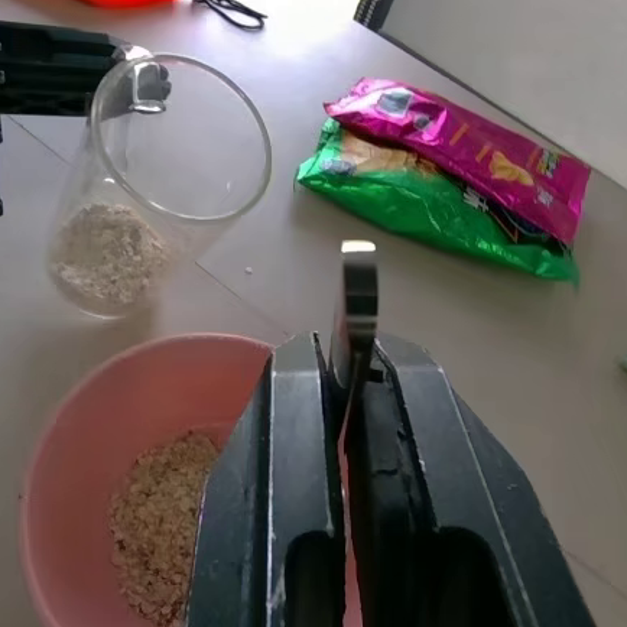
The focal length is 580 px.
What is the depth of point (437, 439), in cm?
6.5
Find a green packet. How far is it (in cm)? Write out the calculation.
Location: (395, 188)
Opposite edges: (318, 150), (576, 279)
Size in pixels = √((576 − 318)² + (279 − 150)²) = 288 px
Actual size ≈ 21.1 cm
Distance from the camera = focal length × actual size / size in pixels = 580 × 21.1 / 288 = 42.5 cm
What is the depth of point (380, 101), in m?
0.434
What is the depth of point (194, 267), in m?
0.330
